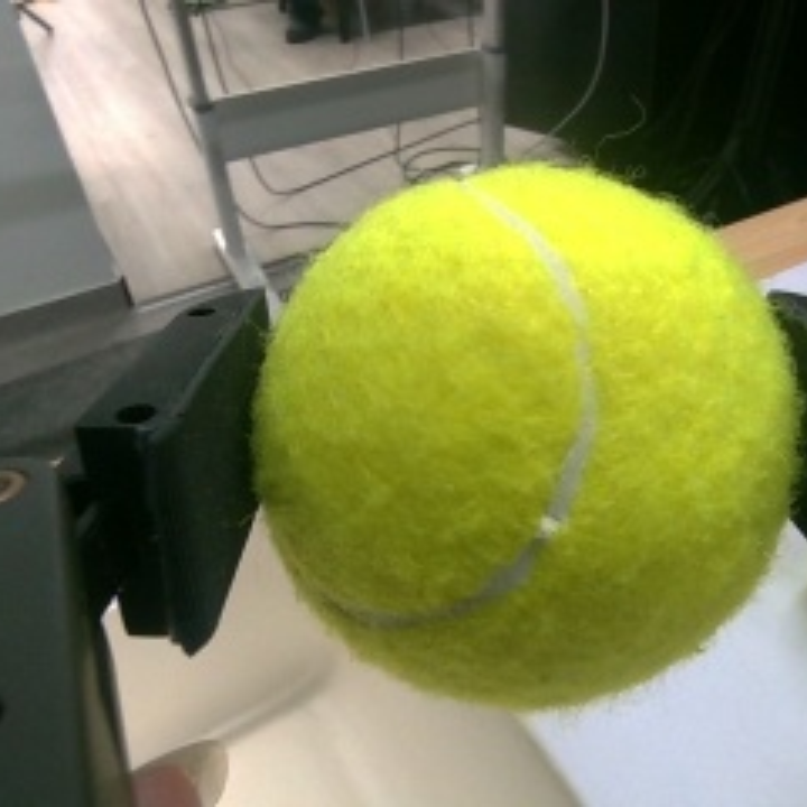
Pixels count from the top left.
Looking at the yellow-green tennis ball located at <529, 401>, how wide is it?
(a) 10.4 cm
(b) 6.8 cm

b

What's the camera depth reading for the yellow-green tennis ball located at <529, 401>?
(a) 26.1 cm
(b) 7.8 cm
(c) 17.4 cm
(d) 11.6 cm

b

